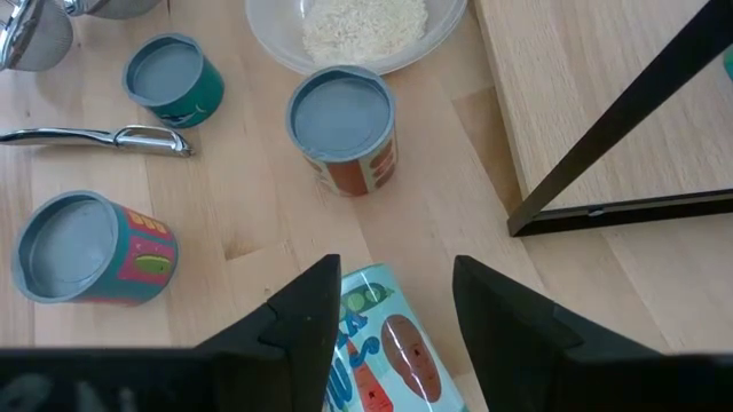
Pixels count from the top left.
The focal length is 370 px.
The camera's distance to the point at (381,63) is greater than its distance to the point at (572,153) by 12.3 cm.
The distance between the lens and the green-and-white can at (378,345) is 16.8 cm.
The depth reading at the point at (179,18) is 32.7 cm.
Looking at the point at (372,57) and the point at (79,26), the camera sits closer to the point at (372,57).
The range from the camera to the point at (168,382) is 3.4 cm.
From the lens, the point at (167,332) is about 24.2 cm away.
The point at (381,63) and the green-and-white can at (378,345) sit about 18.7 cm from each other.
